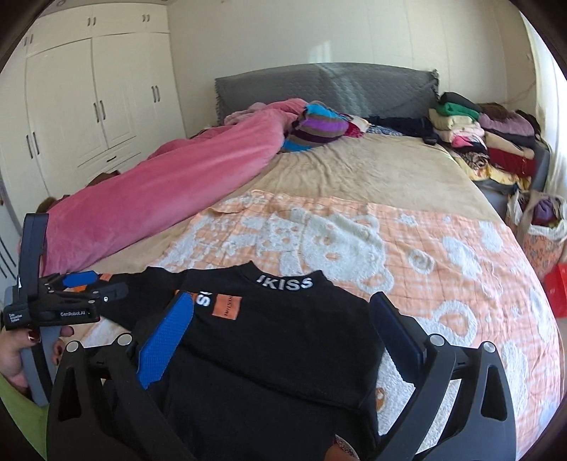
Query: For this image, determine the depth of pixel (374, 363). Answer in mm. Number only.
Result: 234
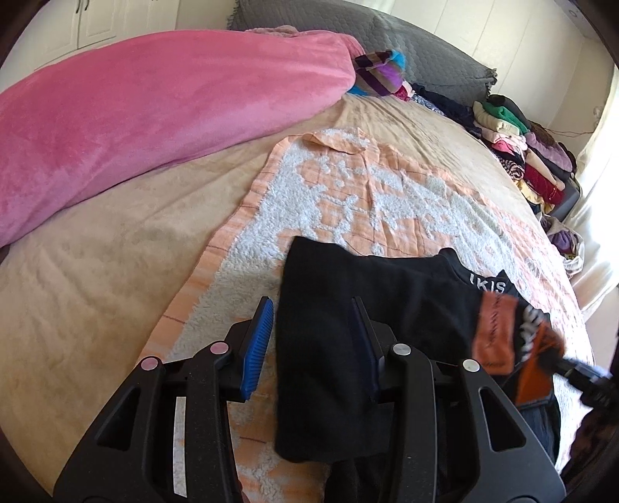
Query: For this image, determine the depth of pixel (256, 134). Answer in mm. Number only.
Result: 368
